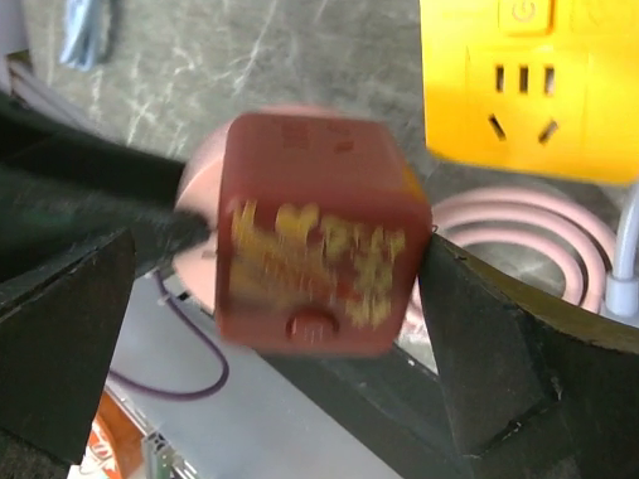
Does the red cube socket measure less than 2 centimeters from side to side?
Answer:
no
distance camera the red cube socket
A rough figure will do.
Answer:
13 centimeters
